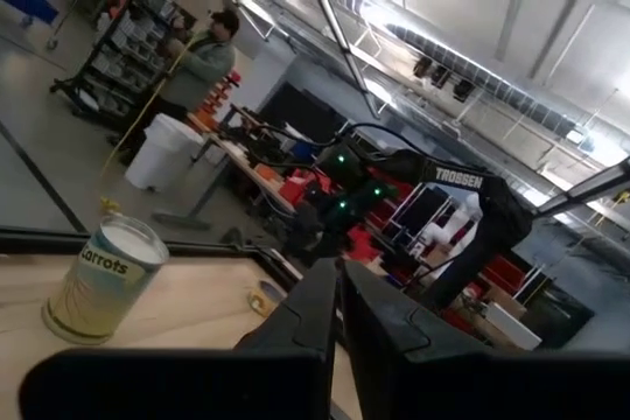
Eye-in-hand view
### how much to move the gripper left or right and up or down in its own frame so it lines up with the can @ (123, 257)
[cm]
16.8 to the left and 8.8 down

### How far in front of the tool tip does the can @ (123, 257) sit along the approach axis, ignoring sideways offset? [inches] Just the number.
7.5

